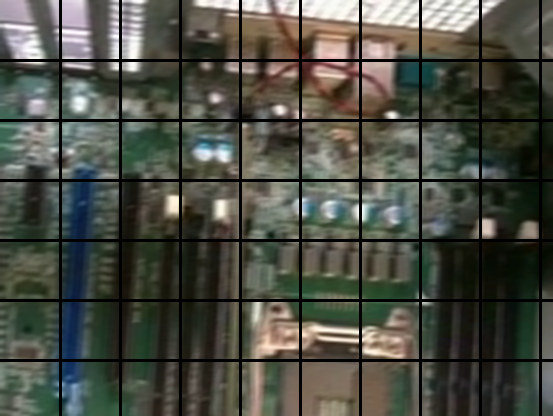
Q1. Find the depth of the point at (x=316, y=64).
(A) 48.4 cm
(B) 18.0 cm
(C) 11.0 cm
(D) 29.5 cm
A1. D

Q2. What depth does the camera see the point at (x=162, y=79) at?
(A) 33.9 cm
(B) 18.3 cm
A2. A

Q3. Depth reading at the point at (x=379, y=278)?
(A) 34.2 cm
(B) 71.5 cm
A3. A

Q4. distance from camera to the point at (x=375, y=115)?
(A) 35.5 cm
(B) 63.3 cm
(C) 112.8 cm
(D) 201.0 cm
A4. A

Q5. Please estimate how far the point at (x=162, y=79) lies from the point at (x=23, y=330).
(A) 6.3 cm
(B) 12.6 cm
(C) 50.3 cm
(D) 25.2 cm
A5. B

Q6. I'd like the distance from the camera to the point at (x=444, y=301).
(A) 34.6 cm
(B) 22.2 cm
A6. A

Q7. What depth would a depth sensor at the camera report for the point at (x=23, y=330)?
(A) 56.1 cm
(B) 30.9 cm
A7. B

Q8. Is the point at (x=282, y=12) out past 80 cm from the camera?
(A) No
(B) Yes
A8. A

